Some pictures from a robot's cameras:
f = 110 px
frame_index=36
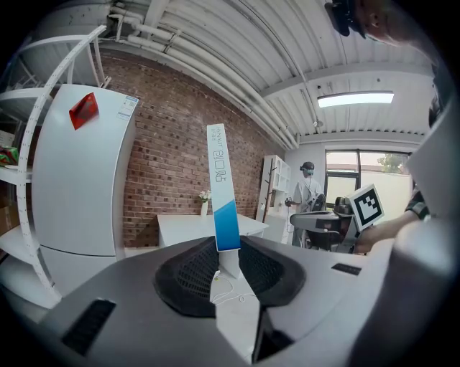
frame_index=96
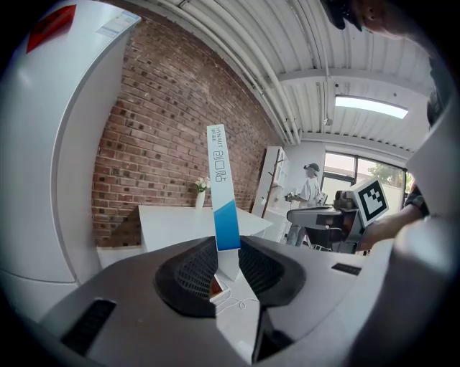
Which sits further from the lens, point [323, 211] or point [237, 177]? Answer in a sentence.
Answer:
Point [237, 177] is deeper.
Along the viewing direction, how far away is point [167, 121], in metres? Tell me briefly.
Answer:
Somewhere near 0.53 m.
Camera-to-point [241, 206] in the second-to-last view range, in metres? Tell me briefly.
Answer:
Approximately 1.44 m.
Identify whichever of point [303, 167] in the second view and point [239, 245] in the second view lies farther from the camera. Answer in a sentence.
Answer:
I think point [303, 167] in the second view.
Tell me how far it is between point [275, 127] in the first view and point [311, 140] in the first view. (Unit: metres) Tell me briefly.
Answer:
About 0.99 m, straight-line.
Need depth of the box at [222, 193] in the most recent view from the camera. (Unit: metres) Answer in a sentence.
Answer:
It's roughly 0.10 m from the lens.
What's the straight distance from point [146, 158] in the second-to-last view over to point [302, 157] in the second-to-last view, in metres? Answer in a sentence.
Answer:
The distance is about 2.58 m.
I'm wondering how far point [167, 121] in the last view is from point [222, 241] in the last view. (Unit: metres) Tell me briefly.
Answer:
0.71 m or so.
